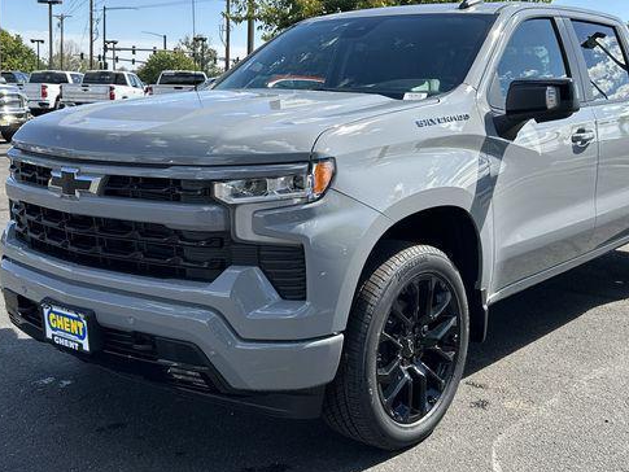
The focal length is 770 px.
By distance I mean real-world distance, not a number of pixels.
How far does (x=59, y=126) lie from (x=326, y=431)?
176 cm

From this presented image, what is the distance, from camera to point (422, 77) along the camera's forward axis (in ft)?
12.3

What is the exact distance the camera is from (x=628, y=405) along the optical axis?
374 centimetres

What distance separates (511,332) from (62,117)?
297 cm

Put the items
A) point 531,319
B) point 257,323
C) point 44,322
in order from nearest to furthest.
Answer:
point 257,323, point 44,322, point 531,319

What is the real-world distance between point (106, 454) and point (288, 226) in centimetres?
136

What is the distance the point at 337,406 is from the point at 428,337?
548 mm

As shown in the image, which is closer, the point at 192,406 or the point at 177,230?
the point at 177,230

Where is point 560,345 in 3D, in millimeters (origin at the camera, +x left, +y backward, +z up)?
(-1472, -4605, -654)

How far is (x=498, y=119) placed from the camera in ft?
11.8

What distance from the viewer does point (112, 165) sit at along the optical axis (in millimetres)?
2923

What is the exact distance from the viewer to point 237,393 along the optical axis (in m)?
2.80

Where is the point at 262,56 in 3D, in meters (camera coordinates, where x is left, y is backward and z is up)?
(0.31, -4.62, 1.08)

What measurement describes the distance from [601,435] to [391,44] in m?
2.19

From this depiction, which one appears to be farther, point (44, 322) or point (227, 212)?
point (44, 322)

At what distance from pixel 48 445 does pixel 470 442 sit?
1801mm

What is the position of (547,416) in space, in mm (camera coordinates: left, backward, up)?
(-1088, -3607, -843)

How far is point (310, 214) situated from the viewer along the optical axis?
2.70m

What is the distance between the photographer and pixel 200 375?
280 centimetres

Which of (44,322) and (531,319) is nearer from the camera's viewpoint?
(44,322)

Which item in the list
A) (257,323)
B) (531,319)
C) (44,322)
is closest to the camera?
(257,323)

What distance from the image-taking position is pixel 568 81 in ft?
11.5

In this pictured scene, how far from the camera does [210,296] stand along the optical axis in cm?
270
